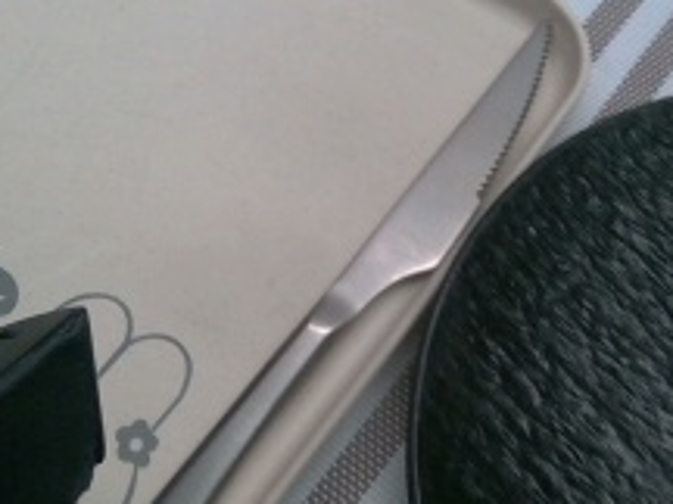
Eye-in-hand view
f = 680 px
Input: Work out which of point <257, 194> and point <415, 483> is closer to the camera. Tell me briefly.
Output: Point <415, 483> is closest.
Input: Work out which of point <263, 231> and point <668, 365> is closer to the camera. Tell me briefly.
Output: Point <668, 365> is closest.
Input: Work out which of point <138, 138> and point <151, 337> is closer to the camera. Tell me briefly.
Output: Point <151, 337> is closest.
Input: How far from the camera would you say point <275, 262> is? Tell me briefly.
Output: That's 200 mm.
Input: Estimate the true distance between point <257, 194> and point <415, 483>. Tell me briefly.
Output: Approximately 102 mm.
